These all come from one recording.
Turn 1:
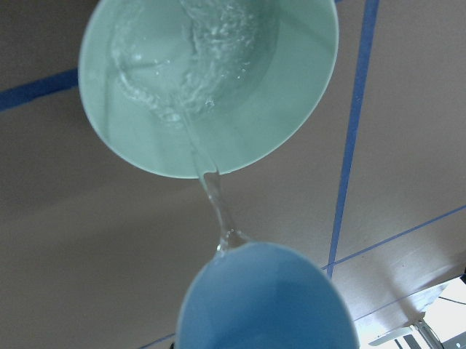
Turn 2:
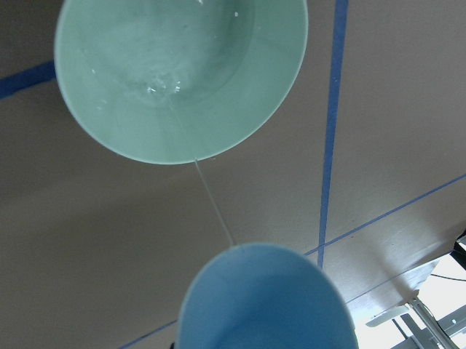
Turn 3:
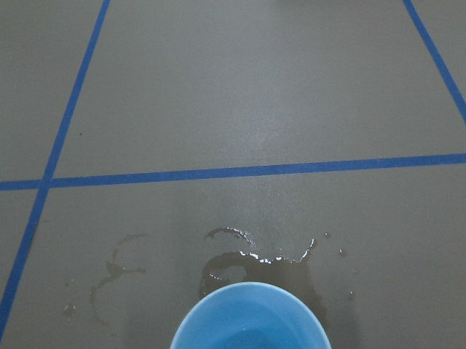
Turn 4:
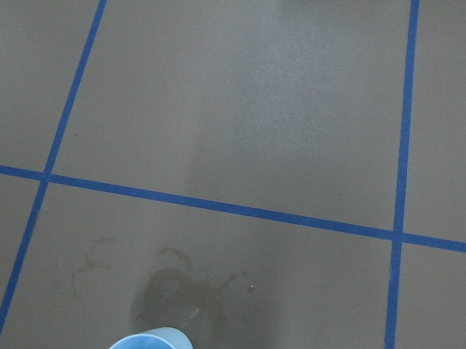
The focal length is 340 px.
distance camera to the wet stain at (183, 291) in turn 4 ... 35.3 cm
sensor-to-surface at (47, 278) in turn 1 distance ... 27.5 cm
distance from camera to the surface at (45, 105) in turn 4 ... 41.3 cm
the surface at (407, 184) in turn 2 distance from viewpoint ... 46.5 cm
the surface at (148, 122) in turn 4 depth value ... 39.9 cm
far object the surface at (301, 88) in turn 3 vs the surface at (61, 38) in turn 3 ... the surface at (61, 38) in turn 3
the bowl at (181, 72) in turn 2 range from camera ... 20.1 cm
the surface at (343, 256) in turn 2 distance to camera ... 56.5 cm
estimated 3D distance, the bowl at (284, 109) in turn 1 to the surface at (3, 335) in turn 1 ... 32.9 cm
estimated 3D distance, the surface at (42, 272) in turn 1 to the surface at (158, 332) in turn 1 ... 21.4 cm
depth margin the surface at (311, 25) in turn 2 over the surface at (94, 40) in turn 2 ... 5.1 cm
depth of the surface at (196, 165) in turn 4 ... 38.3 cm
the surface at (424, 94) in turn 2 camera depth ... 32.6 cm
